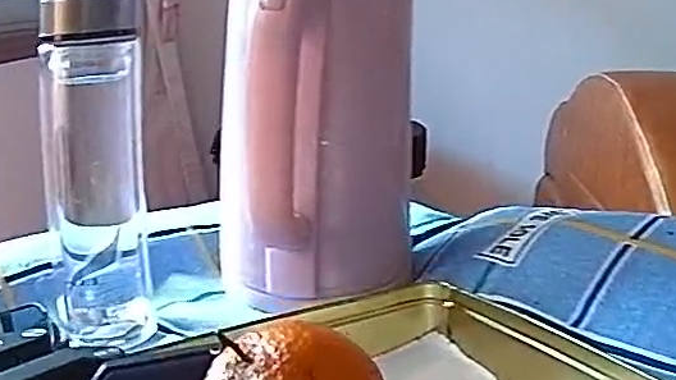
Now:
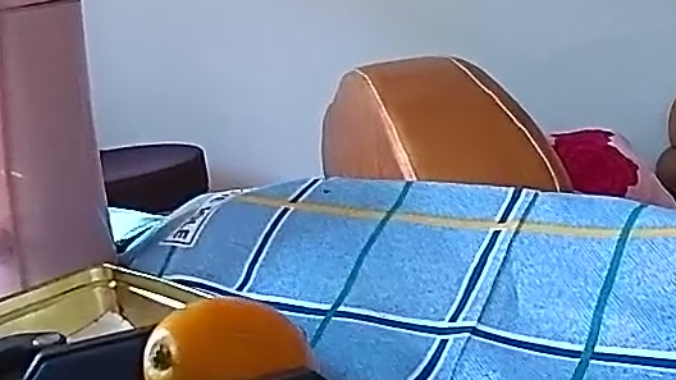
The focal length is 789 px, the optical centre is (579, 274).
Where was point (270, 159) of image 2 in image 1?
[493, 147]
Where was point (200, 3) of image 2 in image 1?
out of view
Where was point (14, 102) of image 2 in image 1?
[336, 82]
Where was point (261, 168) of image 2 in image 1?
[485, 157]
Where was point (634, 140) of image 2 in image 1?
out of view
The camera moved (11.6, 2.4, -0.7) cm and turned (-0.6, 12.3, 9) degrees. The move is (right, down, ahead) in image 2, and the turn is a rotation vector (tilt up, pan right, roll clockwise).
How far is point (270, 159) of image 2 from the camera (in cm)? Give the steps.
Match in image 1: (493, 147)
Lens distortion: too large to triangulate
Depth ≈ 244.7 cm
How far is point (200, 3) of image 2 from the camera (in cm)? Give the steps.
Match in image 1: out of view, so can't triangulate
Depth ≈ 220.9 cm
